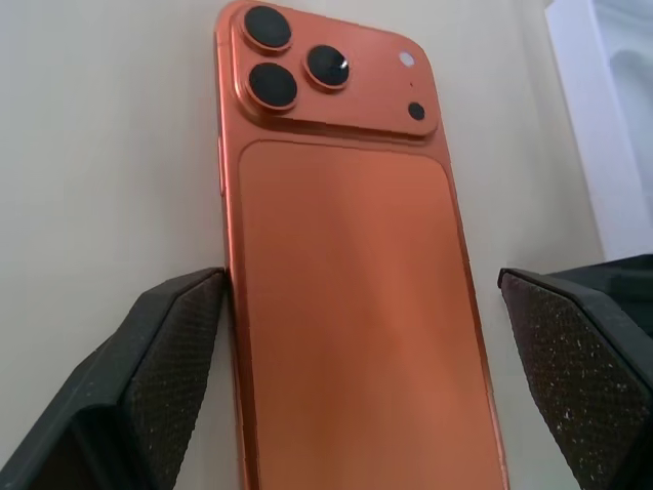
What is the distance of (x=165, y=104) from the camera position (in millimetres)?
108

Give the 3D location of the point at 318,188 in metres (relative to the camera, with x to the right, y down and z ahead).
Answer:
(-0.002, -0.015, 0.105)

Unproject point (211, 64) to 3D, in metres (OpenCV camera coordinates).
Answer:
(-0.033, -0.052, 0.115)

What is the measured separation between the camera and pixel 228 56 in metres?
0.104

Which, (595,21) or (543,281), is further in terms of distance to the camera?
(595,21)

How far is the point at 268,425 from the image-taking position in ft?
0.283

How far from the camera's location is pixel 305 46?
111 mm

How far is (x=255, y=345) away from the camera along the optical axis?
8.9cm

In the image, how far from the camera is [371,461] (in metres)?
0.095

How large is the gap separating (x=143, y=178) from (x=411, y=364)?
0.084 meters

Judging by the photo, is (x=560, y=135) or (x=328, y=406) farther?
(x=560, y=135)

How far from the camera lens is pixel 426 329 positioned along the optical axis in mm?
110

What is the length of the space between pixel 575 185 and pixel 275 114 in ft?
0.490

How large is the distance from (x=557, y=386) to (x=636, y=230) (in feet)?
0.409

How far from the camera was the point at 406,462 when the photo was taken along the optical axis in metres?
0.100

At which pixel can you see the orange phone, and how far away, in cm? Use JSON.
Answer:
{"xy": [345, 256], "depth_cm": 10.4}

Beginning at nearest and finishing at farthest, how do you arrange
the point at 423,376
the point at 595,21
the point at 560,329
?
1. the point at 560,329
2. the point at 423,376
3. the point at 595,21

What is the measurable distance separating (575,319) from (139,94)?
0.113 m
